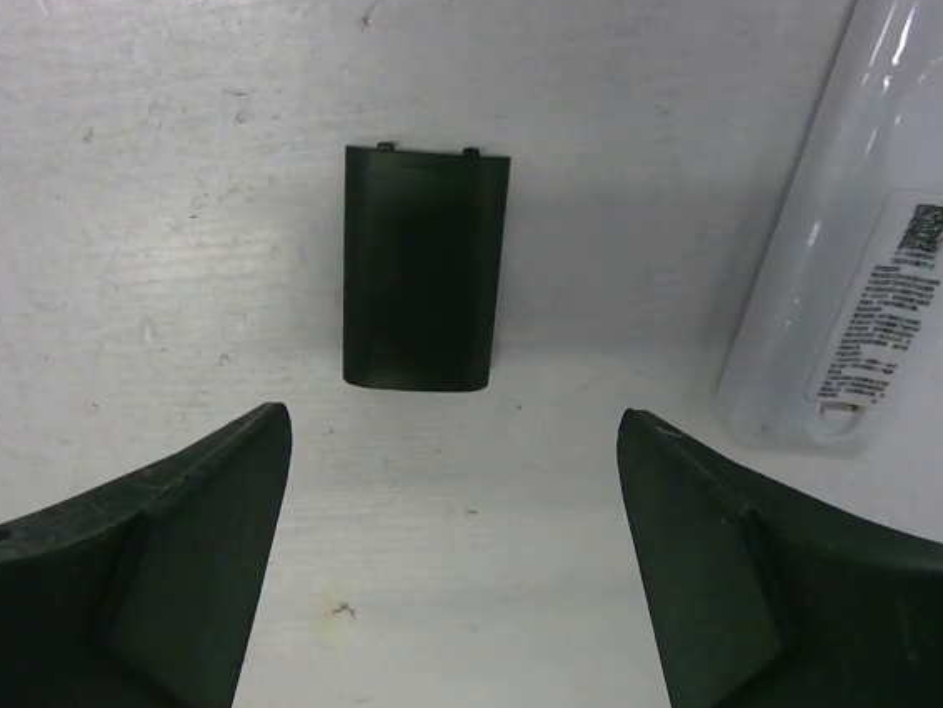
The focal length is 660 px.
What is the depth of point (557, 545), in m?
0.215
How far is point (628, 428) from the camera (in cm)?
13.9
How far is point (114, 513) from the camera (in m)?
0.083
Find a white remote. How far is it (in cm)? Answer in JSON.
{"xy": [802, 274], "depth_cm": 15.9}
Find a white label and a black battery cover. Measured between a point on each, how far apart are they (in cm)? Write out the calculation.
White label: at (885, 297), depth ≈ 15.7 cm
Black battery cover: at (427, 265), depth ≈ 16.2 cm
Gap across the image ≈ 11.1 cm
Depth gap = 16.2 - 15.7 = 0.5 cm
Distance = sqrt(gap across the image^2 + depth gap^2) = sqrt(11.1^2 + 0.5^2) = 11.1 cm
